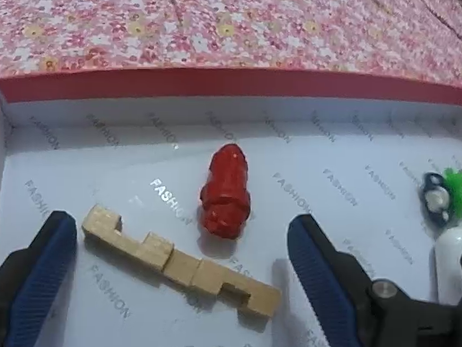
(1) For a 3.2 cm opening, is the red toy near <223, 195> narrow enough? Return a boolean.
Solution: true
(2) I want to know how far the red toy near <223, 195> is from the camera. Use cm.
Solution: 12.5 cm
